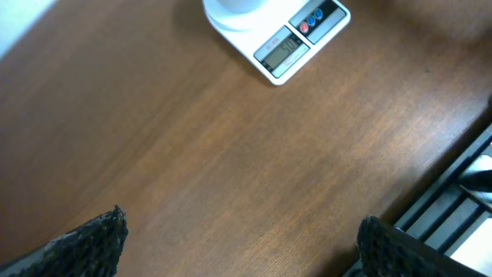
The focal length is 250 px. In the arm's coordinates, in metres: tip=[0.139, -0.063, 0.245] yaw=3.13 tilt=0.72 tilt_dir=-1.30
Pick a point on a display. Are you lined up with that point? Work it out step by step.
Display: pixel (289, 45)
Going straight down, the gripper lands at: (290, 207)
Gap right in the image ≈ 0.008 m
Gap up in the image ≈ 0.232 m
Image right, in the arm's axes = (cos(yaw), sin(yaw)) = (cos(3.13), sin(3.13)) = (-1.000, 0.012)
Image up, in the arm's axes = (-sin(yaw), cos(yaw)) = (-0.012, -1.000)
Move = gap right × image right + gap up × image up = 0.008 × (-1.000, 0.012) + 0.232 × (-0.012, -1.000) = (-0.011, -0.232) m
Goal = tip + move = (0.139, -0.063) + (-0.011, -0.232) = (0.128, -0.295) m
Distance to move = √((-0.011)² + (-0.232)²) = 0.232 m
Lined up (within 0.02 m)? 0.232 ≥ 0.02, so no
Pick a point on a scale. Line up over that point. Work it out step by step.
Scale: pixel (279, 31)
Going straight down, the gripper lands at: (290, 207)
Gap right in the image ≈ -0.006 m
Gap up in the image ≈ 0.255 m
Image right, in the arm's axes = (cos(yaw), sin(yaw)) = (cos(3.13), sin(3.13)) = (-1.000, 0.012)
Image up, in the arm's axes = (-sin(yaw), cos(yaw)) = (-0.012, -1.000)
Move = gap right × image right + gap up × image up = -0.006 × (-1.000, 0.012) + 0.255 × (-0.012, -1.000) = (0.003, -0.255) m
Goal = tip + move = (0.139, -0.063) + (0.003, -0.255) = (0.142, -0.318) m
Distance to move = √(0.003² + (-0.255)²) = 0.255 m
Lined up before moving (within 0.02 m)? 0.255 ≥ 0.02, so no
